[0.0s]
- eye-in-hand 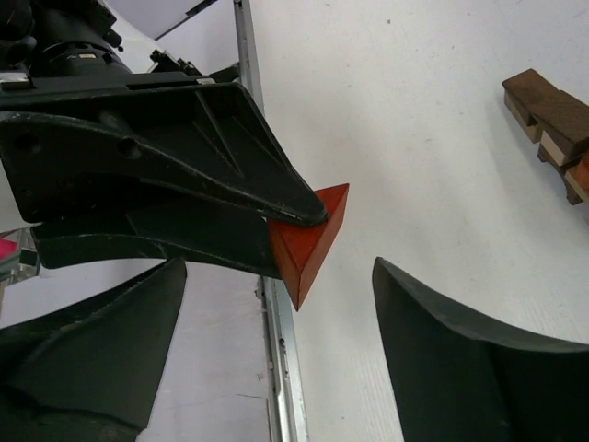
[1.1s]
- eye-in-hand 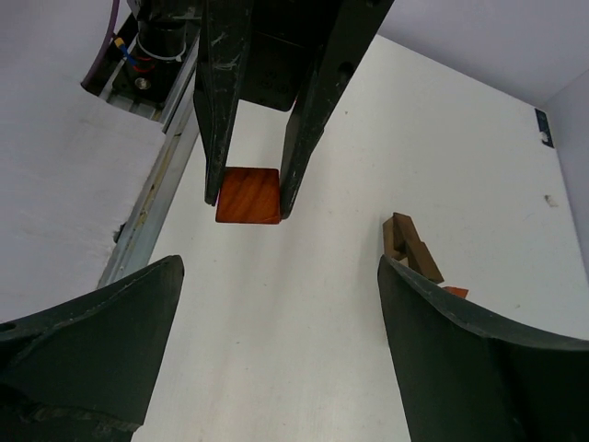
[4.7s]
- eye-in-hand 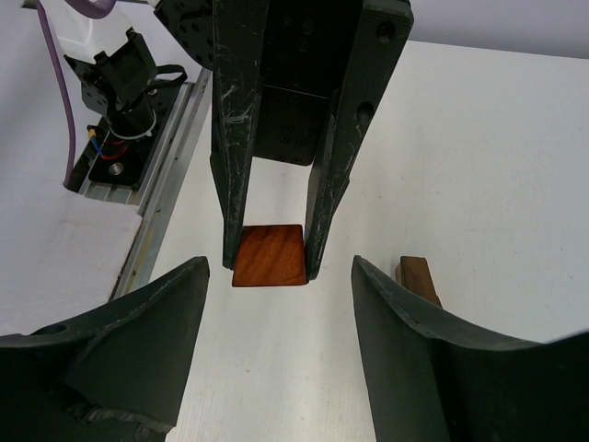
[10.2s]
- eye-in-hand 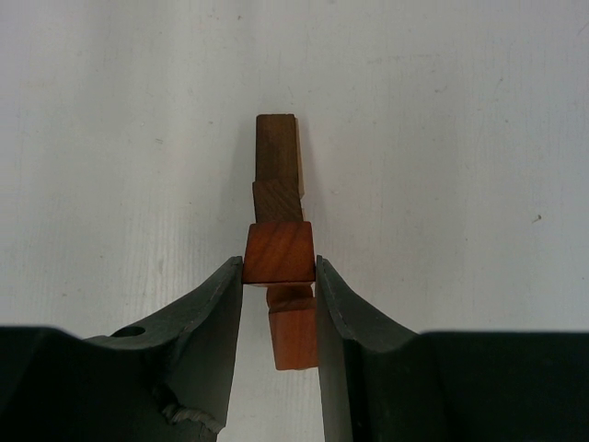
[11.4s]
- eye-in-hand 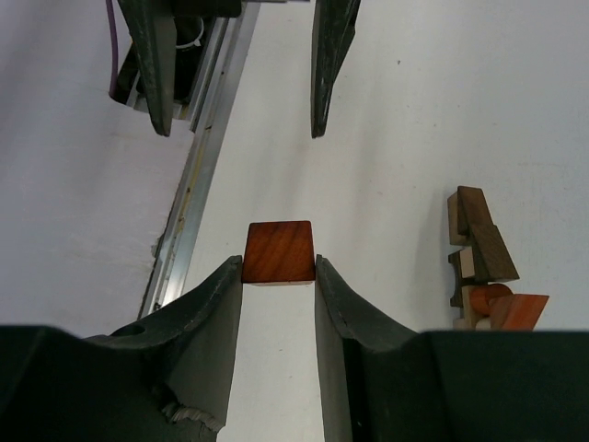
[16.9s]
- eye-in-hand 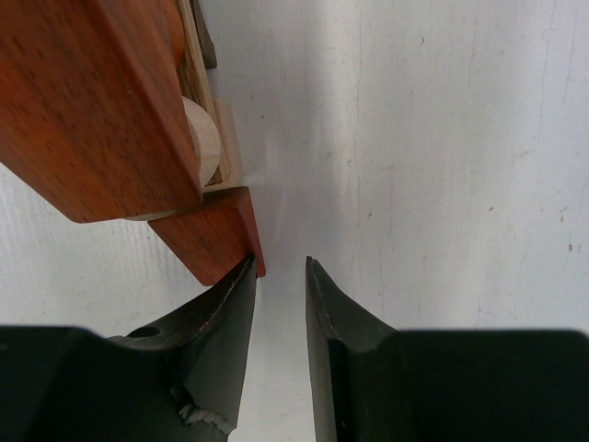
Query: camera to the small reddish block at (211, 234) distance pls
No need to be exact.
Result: about 5in
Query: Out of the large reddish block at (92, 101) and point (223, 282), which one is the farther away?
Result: point (223, 282)
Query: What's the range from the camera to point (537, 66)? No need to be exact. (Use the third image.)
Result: about 24in
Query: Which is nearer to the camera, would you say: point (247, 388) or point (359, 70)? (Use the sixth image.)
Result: point (359, 70)
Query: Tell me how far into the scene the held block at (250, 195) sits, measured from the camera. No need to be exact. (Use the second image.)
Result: about 7in
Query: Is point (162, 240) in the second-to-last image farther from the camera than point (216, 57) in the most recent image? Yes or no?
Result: yes
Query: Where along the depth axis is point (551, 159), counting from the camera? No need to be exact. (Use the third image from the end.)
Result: about 12in
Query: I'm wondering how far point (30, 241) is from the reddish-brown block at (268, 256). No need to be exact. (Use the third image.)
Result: about 17in
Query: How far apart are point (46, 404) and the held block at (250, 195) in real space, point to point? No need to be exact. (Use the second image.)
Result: about 5in
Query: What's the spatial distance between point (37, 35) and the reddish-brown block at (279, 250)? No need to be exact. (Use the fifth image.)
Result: about 22in
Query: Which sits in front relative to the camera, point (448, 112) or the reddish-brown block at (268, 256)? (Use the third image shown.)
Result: the reddish-brown block at (268, 256)
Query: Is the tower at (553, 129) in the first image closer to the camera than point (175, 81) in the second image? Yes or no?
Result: yes
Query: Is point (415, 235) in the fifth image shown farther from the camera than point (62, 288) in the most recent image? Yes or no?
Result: yes
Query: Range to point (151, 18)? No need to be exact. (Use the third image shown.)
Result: about 26in
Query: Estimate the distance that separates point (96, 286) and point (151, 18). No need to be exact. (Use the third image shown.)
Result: about 20in
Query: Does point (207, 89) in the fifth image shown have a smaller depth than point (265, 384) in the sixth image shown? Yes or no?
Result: no
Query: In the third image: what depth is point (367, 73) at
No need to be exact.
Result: about 6in
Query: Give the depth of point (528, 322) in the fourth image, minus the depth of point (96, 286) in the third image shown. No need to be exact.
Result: -4in
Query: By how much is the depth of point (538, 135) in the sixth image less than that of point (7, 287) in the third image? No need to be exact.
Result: 10in
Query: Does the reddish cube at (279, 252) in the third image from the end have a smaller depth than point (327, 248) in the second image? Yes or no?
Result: yes
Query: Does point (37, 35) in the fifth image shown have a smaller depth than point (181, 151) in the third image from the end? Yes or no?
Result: no
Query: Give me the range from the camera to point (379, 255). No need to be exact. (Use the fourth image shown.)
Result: about 12in
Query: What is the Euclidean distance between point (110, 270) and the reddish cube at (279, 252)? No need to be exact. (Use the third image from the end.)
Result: about 8in
